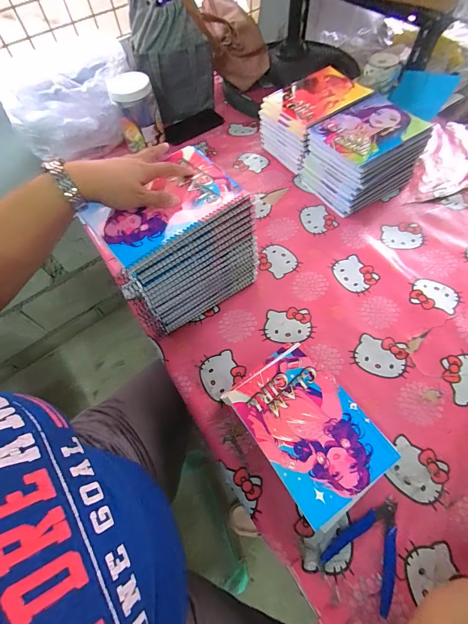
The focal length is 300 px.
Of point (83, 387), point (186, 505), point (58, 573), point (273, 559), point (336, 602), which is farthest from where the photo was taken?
point (83, 387)

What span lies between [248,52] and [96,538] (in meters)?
1.049

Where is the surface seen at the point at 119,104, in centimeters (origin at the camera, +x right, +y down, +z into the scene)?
(-26.3, -47.6, 69.9)

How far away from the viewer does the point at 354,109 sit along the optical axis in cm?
64.4

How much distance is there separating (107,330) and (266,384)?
106.8cm

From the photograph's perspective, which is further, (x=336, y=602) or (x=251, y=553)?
(x=251, y=553)

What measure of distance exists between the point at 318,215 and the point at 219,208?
1.056 feet

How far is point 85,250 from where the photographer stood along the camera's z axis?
1.115m

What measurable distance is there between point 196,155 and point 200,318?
0.892 ft

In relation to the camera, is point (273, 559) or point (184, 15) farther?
point (273, 559)

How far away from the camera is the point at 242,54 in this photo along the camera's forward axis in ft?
2.651

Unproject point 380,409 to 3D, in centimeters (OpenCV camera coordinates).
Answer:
(22.2, 14.9, 46.3)

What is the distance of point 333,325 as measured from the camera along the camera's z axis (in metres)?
0.536

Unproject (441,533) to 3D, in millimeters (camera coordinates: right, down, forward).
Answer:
(262, 280, 383)

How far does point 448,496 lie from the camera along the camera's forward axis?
15.81 inches

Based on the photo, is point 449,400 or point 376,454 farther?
point 449,400

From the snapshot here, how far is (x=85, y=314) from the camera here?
1.309 meters

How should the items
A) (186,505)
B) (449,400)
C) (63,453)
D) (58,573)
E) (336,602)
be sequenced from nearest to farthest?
(58,573) < (63,453) < (336,602) < (449,400) < (186,505)

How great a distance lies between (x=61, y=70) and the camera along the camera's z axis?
0.735 metres

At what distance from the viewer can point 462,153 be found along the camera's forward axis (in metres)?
0.716

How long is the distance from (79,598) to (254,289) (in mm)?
468

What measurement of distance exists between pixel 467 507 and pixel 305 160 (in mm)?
667

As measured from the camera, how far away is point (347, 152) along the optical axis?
58.1 cm
